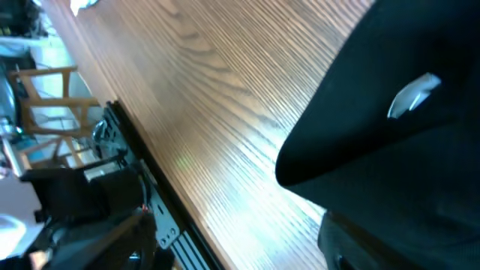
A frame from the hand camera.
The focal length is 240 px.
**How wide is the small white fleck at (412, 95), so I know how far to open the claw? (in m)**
0.015

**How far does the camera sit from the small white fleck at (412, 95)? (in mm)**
164

